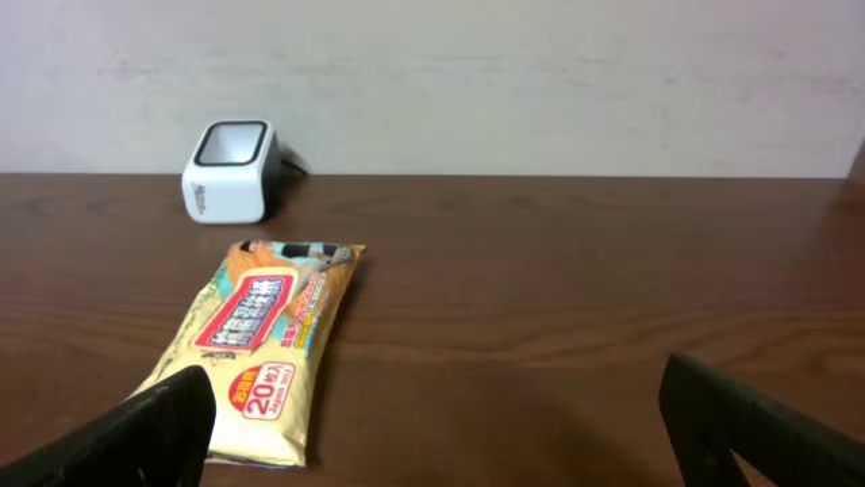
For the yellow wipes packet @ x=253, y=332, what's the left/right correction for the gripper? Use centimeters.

11.7 centimeters left

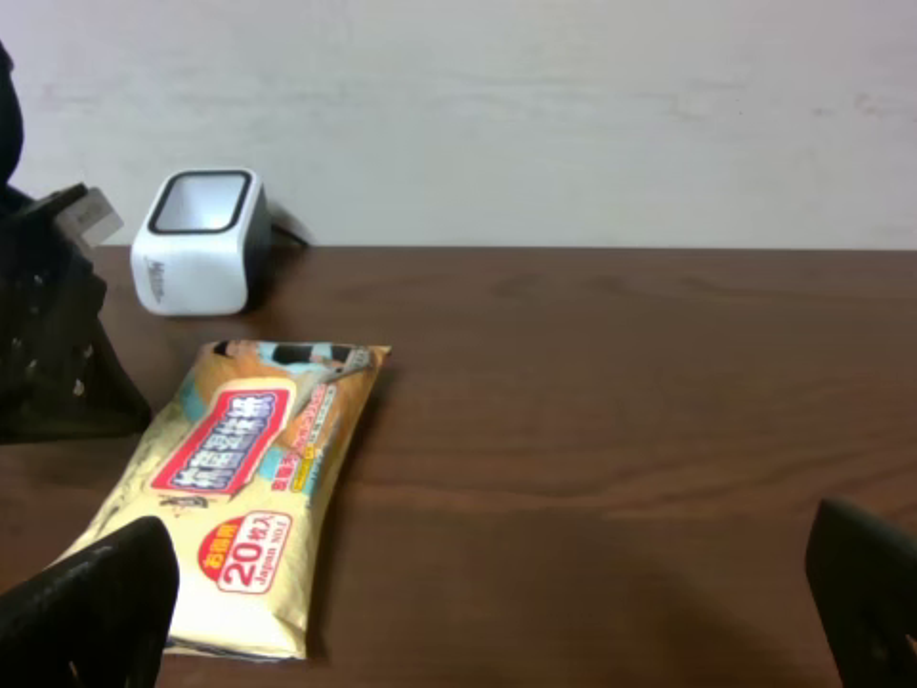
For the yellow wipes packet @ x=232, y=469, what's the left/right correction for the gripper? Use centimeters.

11.7 centimeters left

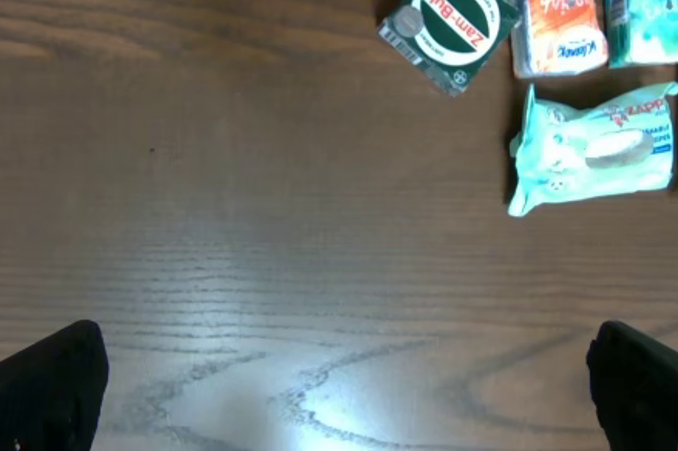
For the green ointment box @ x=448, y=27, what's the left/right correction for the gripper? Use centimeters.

6.2 centimeters right

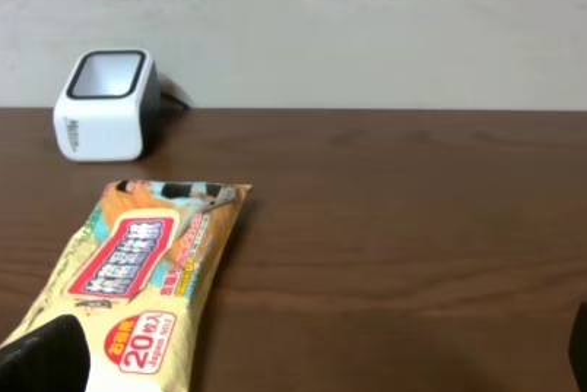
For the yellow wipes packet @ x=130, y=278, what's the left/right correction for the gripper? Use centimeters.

11.7 centimeters left

